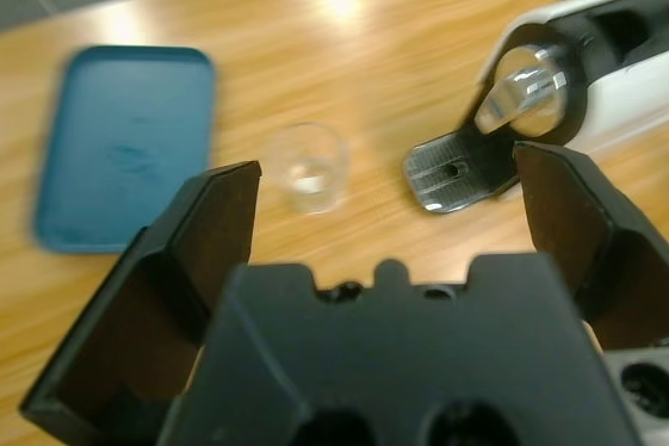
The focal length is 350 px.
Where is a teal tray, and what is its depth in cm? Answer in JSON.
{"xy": [117, 159], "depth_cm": 37.7}
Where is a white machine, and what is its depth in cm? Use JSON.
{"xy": [661, 70], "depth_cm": 22.7}
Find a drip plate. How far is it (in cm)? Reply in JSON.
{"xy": [453, 172], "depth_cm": 39.0}
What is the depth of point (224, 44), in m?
0.435
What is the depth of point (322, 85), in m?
0.434
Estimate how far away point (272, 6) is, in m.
0.461
